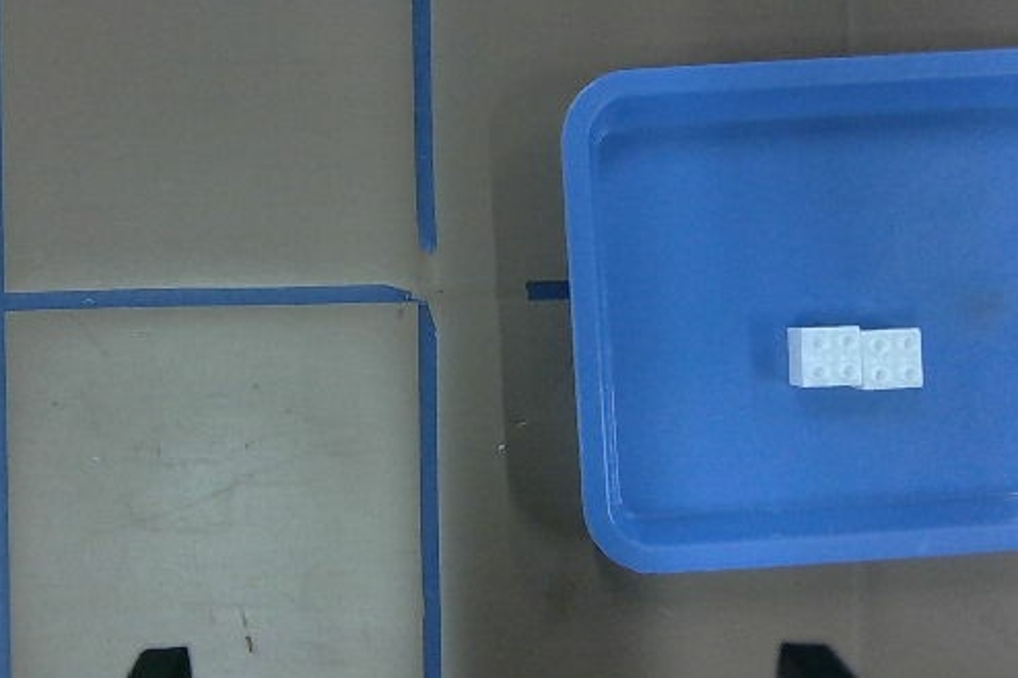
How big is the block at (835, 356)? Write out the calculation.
Actual size ≈ 3.7 cm
Opposite edges: (790, 356), (860, 356)
Apparent size = 860 − 790 = 70 px
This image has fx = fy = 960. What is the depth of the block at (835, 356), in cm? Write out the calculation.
Depth = focal length × actual size ÷ apparent size = 960 × 3.7 ÷ 70 = 50.7 cm
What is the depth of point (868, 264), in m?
0.534
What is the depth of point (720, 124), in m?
0.534
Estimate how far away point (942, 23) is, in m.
0.535
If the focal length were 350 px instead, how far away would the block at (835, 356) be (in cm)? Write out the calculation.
Depth = focal length × actual size ÷ apparent size = 350 × 3.7 ÷ 70 = 18.5 cm
